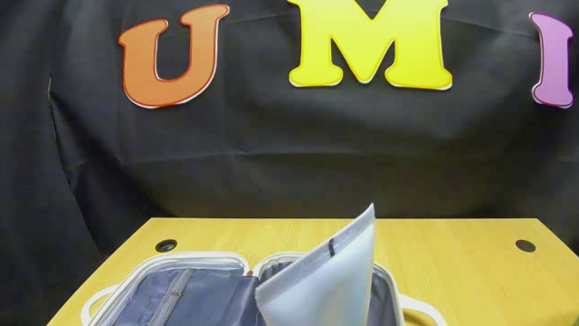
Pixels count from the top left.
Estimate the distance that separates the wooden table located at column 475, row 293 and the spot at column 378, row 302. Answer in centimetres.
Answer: 18.3 cm.
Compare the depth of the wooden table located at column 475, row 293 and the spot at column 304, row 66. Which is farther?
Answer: The spot at column 304, row 66.
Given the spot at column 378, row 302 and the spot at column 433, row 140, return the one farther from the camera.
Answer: The spot at column 433, row 140.
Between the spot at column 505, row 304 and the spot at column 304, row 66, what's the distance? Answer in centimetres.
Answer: 63.7 cm.
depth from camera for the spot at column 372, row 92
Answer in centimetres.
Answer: 56.6 cm.
